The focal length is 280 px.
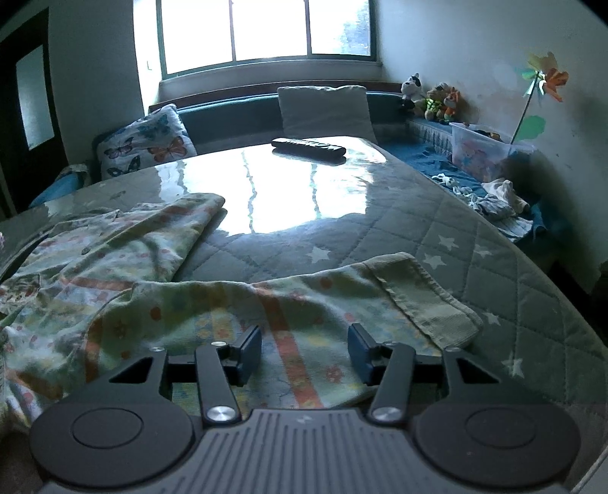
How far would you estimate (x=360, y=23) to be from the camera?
2.029 meters

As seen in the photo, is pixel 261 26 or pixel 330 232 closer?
pixel 330 232

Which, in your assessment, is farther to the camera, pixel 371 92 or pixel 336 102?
pixel 371 92

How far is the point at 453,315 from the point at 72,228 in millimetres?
524

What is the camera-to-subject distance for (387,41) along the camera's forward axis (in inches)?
77.21

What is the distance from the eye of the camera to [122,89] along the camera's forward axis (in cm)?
141.7

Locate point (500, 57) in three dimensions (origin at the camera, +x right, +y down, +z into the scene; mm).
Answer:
(1080, -1129, 948)

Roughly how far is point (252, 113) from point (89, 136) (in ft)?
4.256

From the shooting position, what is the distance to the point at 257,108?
1658 millimetres

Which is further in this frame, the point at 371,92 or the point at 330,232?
the point at 371,92

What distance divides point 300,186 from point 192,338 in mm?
266

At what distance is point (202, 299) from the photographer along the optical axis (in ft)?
0.641

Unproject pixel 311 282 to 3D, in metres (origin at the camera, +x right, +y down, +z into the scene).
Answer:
(0.005, 0.016, 0.212)

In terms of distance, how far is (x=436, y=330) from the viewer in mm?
164

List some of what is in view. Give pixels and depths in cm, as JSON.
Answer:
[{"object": "table", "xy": [475, 243], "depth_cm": 25.2}, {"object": "garment", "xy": [160, 274], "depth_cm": 23.1}, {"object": "remote", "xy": [309, 146], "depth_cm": 49.9}]

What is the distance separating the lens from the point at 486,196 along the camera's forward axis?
37.72 inches

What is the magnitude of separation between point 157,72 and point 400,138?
2.174 m

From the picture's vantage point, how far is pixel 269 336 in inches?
6.92
